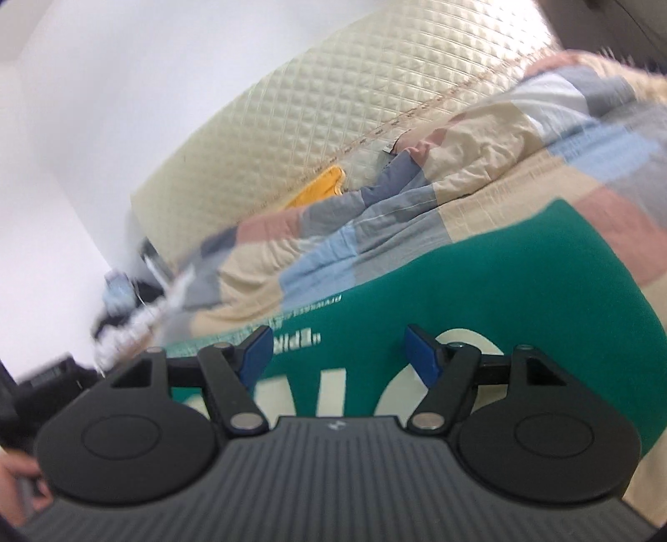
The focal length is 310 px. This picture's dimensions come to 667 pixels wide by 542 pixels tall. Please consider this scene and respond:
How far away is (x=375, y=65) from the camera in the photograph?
32.14 inches

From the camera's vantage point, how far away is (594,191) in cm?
30.7

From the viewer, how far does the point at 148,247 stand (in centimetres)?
123.3

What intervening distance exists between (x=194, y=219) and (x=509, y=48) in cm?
128.1

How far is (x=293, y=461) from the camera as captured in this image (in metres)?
0.046

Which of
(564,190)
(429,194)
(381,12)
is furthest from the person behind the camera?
(381,12)

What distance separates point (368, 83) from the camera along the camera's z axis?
33.12 inches

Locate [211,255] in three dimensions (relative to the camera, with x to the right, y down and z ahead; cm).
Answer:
(-36.9, -0.7, 83.4)

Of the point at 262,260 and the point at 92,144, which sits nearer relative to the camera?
the point at 262,260

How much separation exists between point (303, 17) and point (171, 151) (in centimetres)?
73.8

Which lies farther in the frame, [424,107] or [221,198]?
[221,198]

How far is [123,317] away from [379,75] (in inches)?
54.17

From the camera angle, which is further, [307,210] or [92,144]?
[92,144]

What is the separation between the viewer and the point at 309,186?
93.0 cm

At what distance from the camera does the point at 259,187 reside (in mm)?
1002

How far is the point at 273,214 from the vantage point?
0.762 m

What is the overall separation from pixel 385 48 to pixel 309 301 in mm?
793

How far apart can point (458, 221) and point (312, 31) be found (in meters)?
0.902

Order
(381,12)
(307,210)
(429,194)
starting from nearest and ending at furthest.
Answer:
(429,194), (307,210), (381,12)

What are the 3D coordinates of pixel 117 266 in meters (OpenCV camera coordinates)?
(-1.175, 0.045, 1.331)

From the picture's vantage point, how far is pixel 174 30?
87.6cm

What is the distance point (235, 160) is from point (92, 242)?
1.061m

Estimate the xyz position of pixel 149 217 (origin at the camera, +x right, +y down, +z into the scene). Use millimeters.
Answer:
(-785, -170, 1099)
